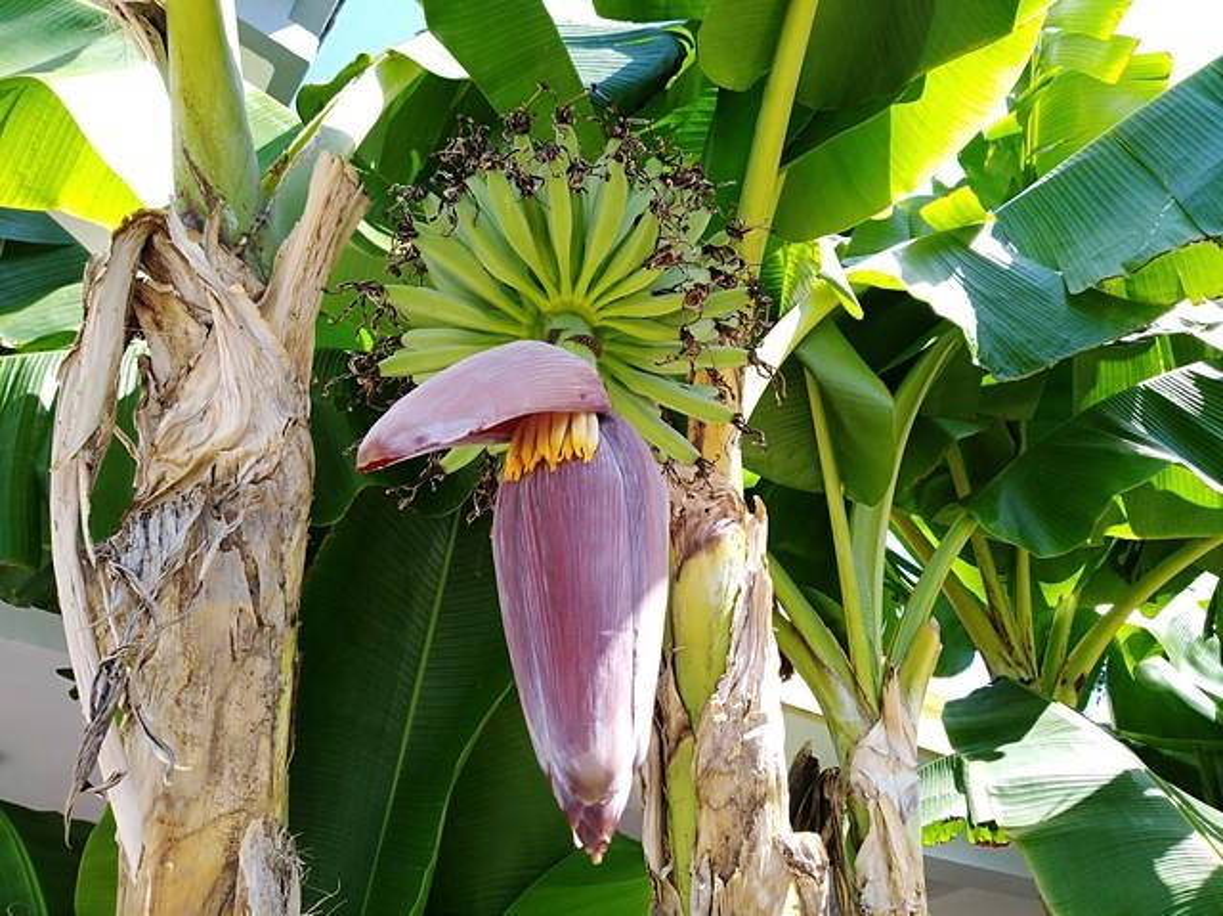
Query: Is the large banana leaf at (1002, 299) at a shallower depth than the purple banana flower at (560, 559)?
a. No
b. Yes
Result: a
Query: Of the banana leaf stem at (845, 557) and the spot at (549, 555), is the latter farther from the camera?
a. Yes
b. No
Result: b
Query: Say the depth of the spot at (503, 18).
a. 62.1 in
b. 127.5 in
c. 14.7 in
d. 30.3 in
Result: a
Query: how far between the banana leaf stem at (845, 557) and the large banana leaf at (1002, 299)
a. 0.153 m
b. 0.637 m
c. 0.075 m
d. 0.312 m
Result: d
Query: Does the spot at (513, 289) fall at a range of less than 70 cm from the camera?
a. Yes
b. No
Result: b
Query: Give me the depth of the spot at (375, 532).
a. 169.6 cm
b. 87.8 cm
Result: a
